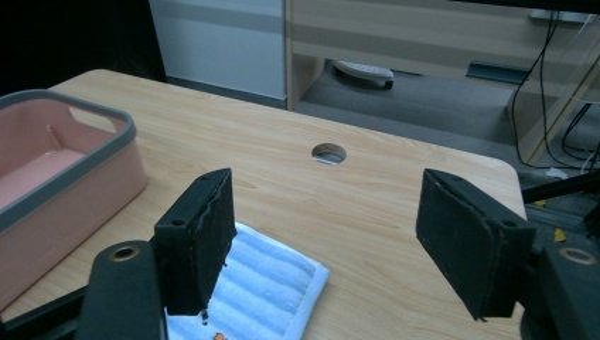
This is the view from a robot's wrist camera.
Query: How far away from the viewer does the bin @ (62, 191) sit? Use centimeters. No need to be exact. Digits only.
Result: 27
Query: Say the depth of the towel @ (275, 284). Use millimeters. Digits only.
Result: 266
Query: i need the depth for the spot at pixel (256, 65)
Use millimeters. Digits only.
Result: 1539
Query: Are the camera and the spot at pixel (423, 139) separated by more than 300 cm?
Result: no
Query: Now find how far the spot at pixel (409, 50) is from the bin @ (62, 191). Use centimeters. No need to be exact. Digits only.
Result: 132
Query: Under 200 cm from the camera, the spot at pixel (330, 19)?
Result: yes
